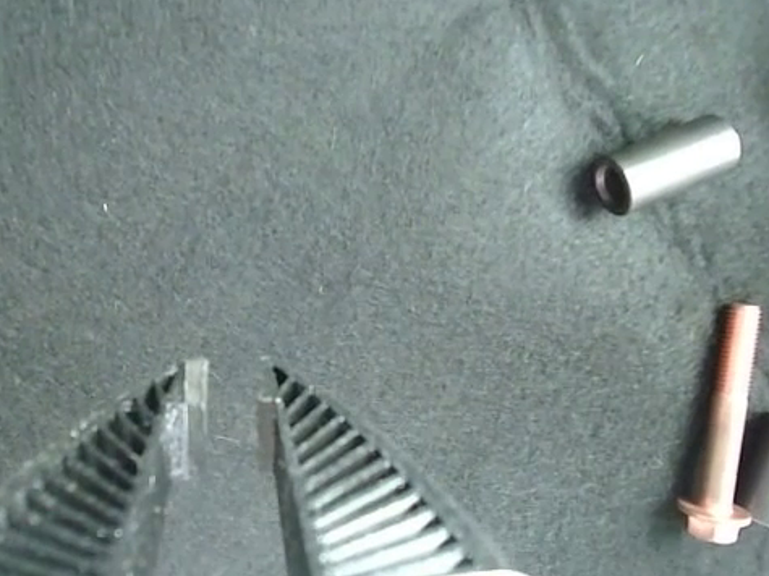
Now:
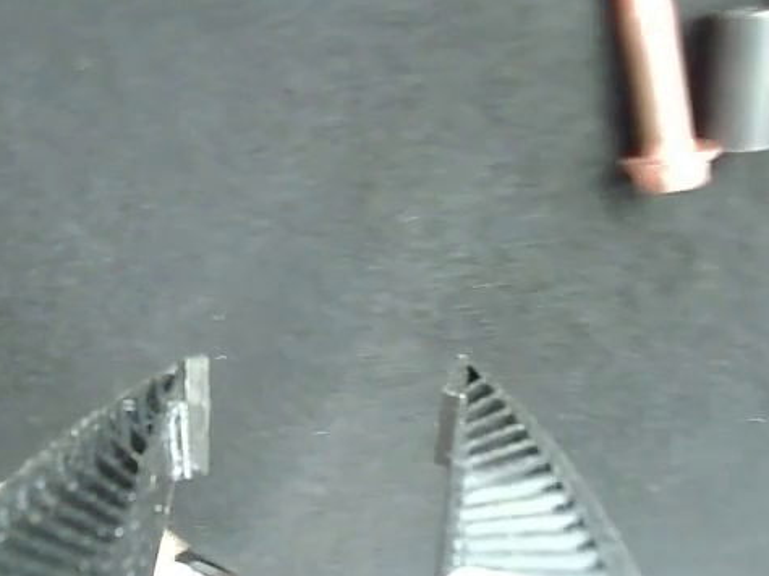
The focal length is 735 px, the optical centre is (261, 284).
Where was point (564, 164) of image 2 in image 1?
[633, 487]
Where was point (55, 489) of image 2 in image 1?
on the gripper
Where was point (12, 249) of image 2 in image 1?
hidden
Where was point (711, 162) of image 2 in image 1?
[742, 528]
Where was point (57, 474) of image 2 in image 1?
on the gripper
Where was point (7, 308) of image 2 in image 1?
hidden
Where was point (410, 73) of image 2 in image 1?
[548, 376]
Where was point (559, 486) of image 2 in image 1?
on the gripper
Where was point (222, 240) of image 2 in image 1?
hidden
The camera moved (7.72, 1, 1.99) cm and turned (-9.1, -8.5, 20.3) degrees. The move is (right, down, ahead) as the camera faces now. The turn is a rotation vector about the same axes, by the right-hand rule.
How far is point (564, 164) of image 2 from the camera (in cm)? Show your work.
Same point in image 1: (633, 487)
Lens distortion: small
With the camera's turn undone = (633, 487) rotated by (9.1, 8.5, -20.3) degrees = (804, 210)
Disparity in x = 804 - 564 = 240 px
Pixels from centre = 804 - 261 = 543 px
Depth = (focal length · move right - pixels from centre · move ahead) / disparity = (735 · 7.72 - 543 · 1.99) / 240 = (5674.2 - 1080.57) / 240 = 4593.63 / 240 = 19.1 cm
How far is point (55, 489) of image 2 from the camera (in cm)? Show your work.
Same point in image 1: it moves with the camera, so can't triangulate
Depth ≈ 9.5 cm
